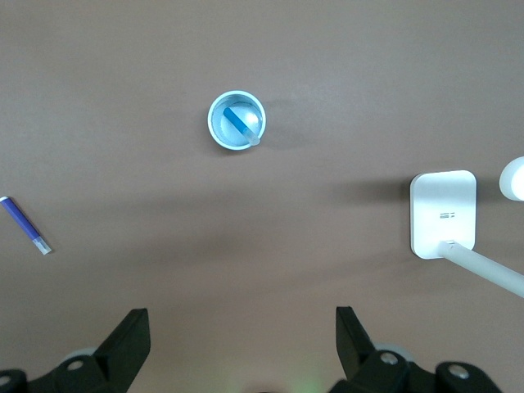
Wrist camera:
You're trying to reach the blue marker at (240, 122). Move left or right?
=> left
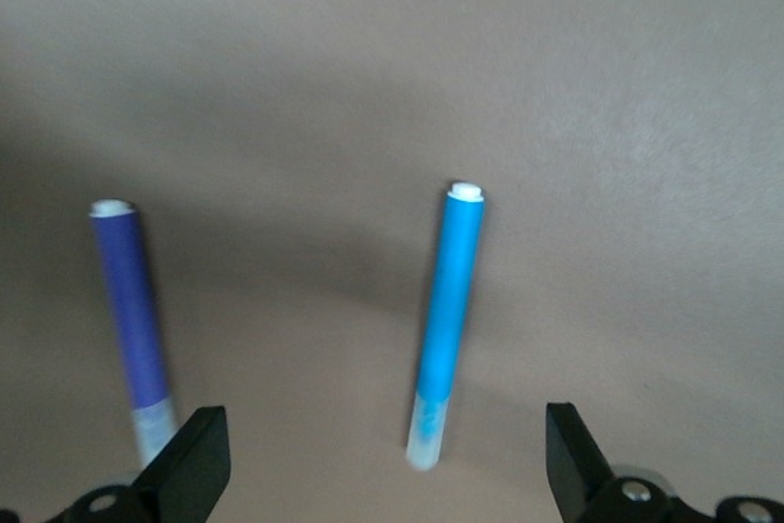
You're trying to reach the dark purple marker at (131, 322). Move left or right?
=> left
